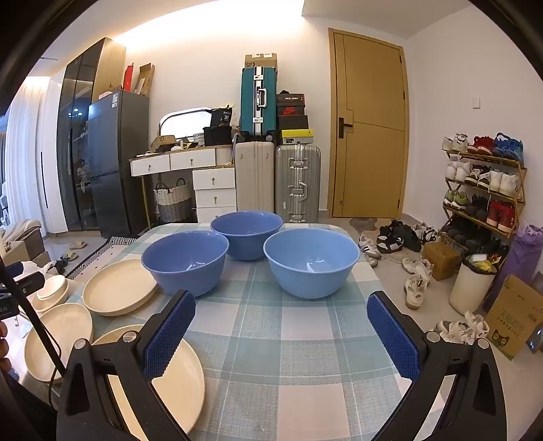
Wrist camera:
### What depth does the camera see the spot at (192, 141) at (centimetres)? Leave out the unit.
191

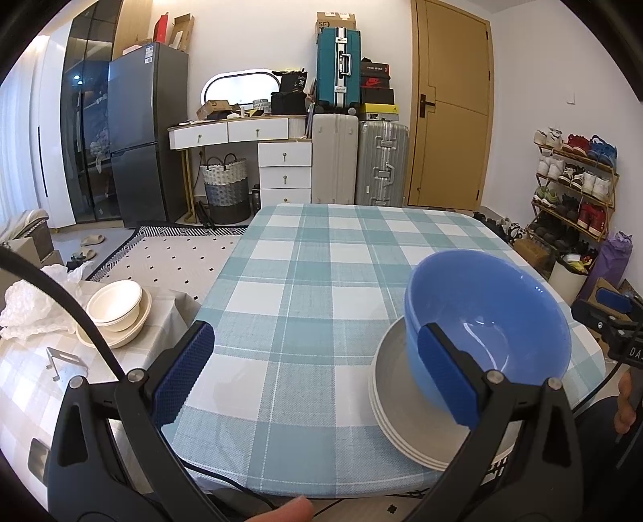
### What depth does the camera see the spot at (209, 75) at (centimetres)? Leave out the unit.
177

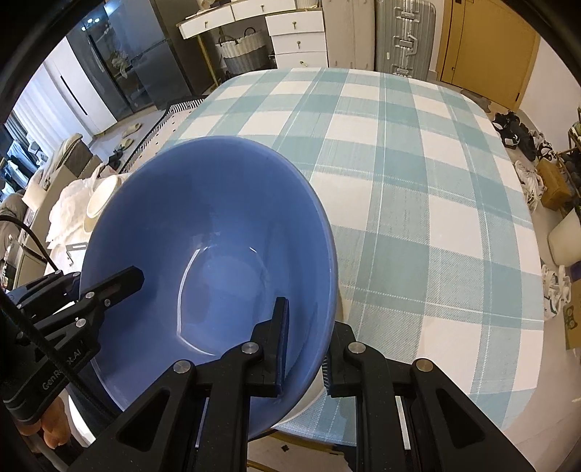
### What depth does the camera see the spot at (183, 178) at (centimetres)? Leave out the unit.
15

